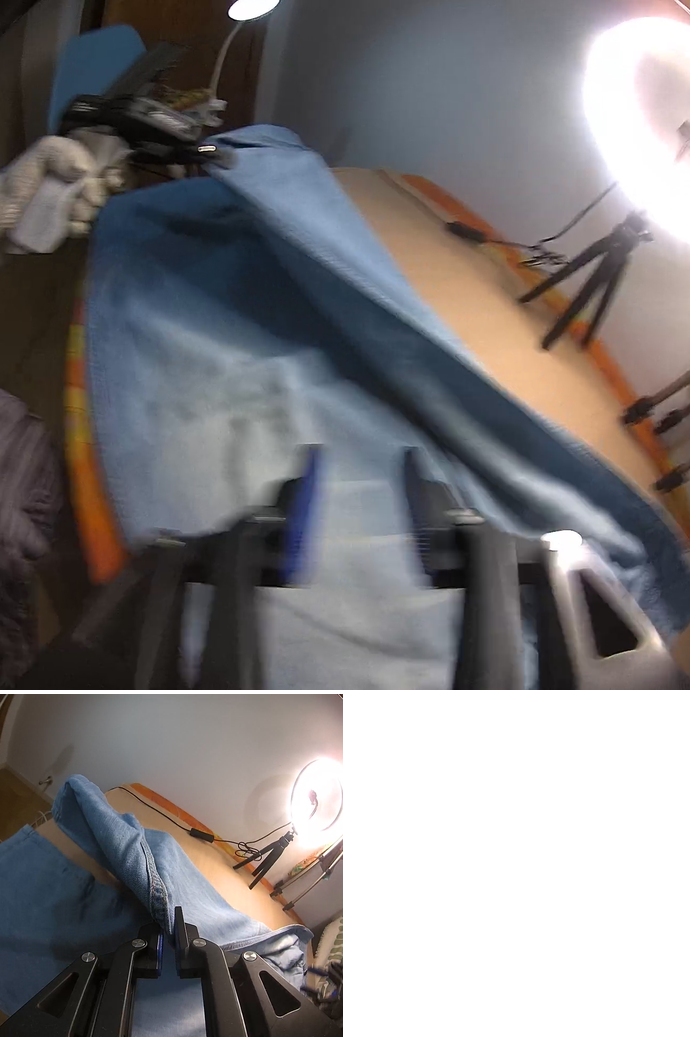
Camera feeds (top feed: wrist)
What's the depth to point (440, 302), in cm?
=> 36
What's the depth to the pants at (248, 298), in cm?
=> 30
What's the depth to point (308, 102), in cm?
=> 101
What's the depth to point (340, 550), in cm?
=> 18
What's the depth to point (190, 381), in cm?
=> 23
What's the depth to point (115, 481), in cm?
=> 18
